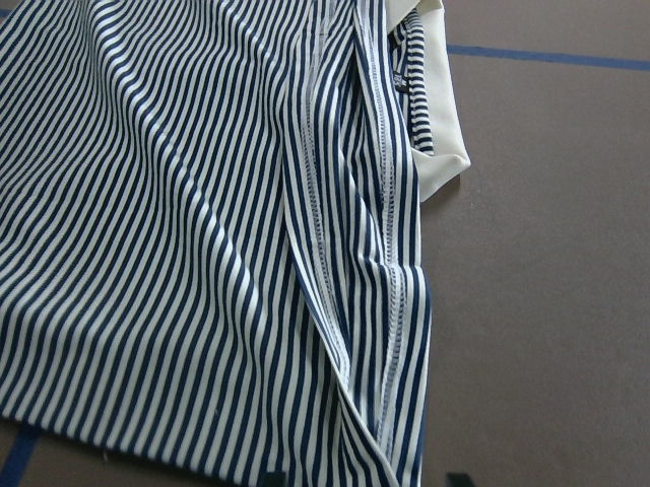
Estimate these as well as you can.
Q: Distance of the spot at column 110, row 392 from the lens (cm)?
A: 21.0
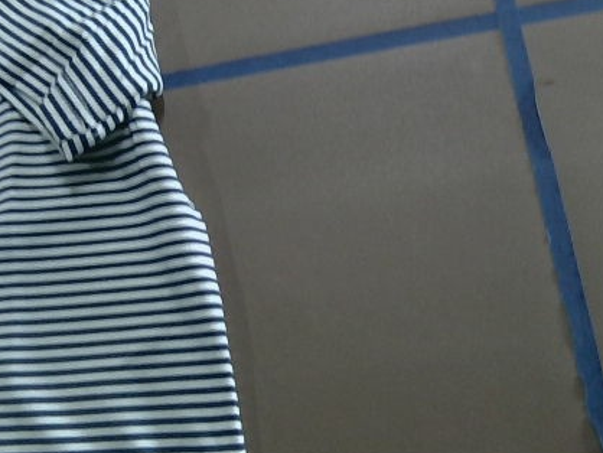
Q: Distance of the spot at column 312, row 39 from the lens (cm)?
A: 34.6
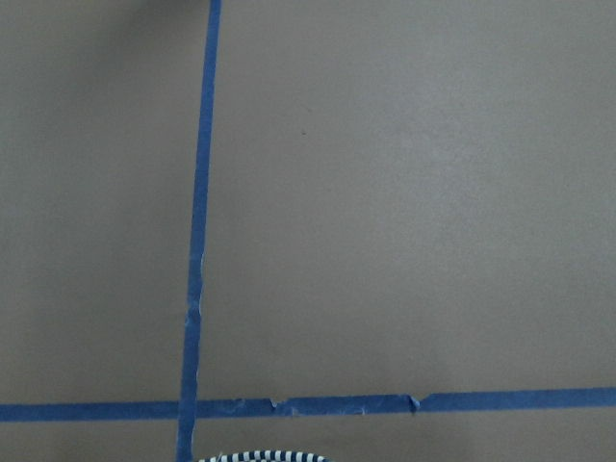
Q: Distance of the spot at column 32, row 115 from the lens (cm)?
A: 35.4
